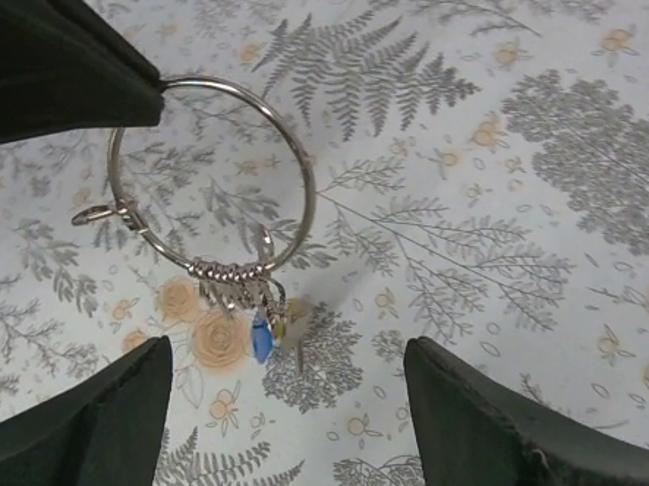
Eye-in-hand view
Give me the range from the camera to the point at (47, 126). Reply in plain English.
Looks like 18.9 centimetres.
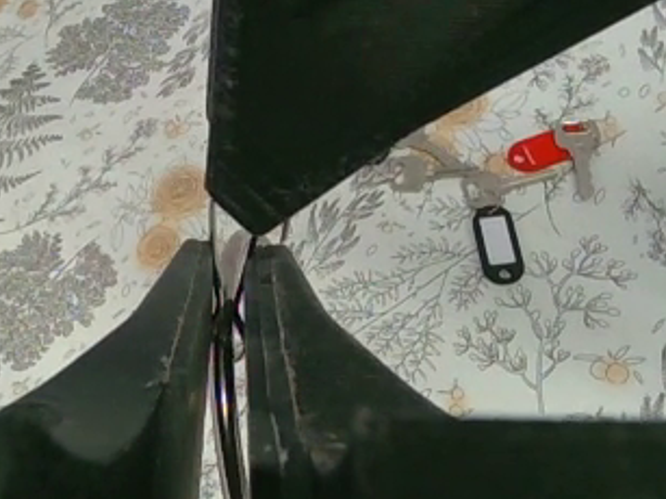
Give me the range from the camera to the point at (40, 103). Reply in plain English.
Looks like 59.9 centimetres.
